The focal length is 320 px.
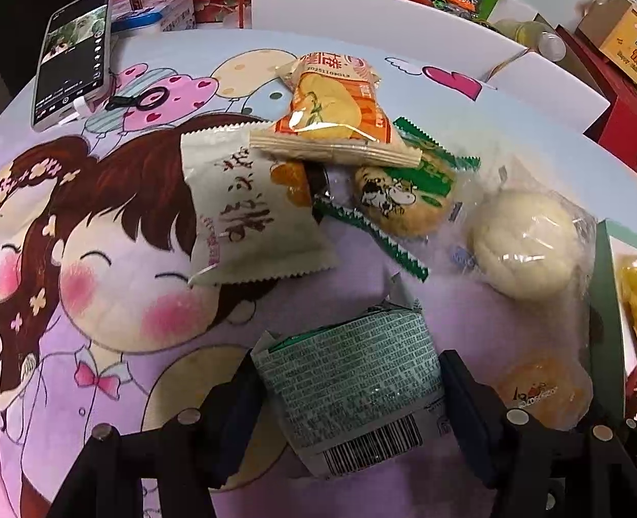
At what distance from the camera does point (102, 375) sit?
4.19 inches

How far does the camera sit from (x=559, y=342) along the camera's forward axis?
0.133 metres

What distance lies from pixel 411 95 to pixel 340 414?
20.3 cm

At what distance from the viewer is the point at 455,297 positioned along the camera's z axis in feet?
0.454

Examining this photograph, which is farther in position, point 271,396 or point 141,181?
point 141,181

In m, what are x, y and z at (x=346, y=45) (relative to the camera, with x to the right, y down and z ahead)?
(0.018, -0.178, 0.218)

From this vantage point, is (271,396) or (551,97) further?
(551,97)

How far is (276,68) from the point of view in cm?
19.2

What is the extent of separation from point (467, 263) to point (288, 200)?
0.093 metres

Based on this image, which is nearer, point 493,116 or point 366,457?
point 366,457

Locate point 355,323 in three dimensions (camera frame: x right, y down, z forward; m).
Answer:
(0.012, 0.022, 0.104)

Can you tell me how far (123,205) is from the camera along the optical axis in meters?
0.138

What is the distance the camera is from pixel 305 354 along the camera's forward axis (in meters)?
0.099

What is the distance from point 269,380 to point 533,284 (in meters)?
0.122

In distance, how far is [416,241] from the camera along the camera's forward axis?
14.5cm

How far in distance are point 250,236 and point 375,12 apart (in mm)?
254

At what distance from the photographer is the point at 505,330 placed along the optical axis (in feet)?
0.438

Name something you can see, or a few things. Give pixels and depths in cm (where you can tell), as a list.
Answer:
- white packet (249, 220): 12.5 cm
- phone (75, 56)
- green snack packet (352, 374): 9.6 cm
- cow-print cookie pack (403, 200): 13.5 cm
- orange cracker pack (336, 112): 11.8 cm
